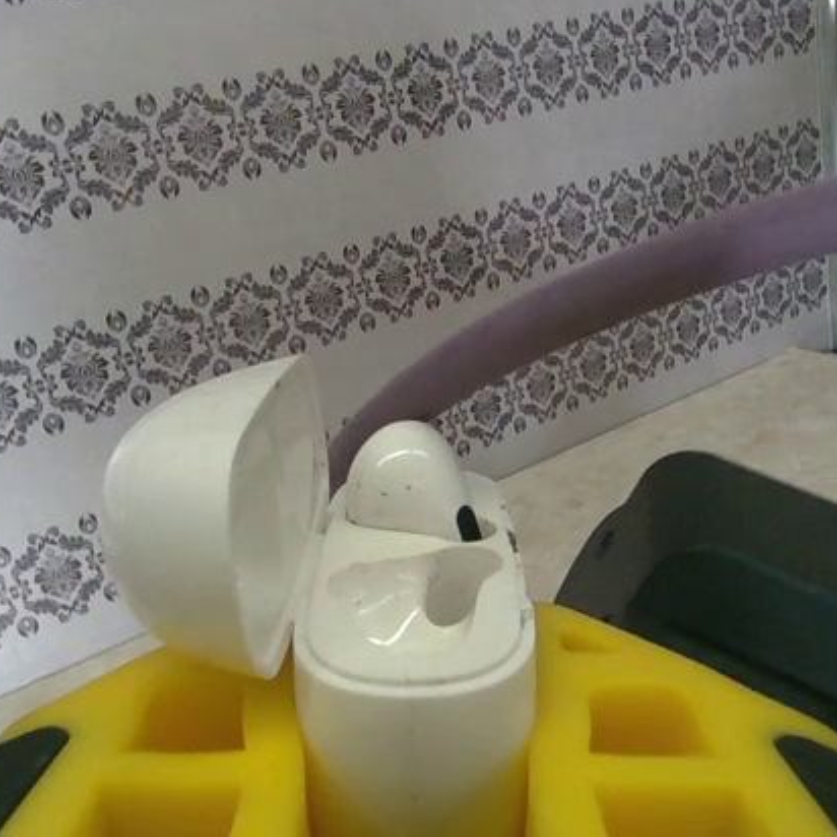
Could you tell me the width of the white earbud?
Answer:
1.2 centimeters
For this image, determine the depth of the white earbud.
Answer:
8.3 centimeters
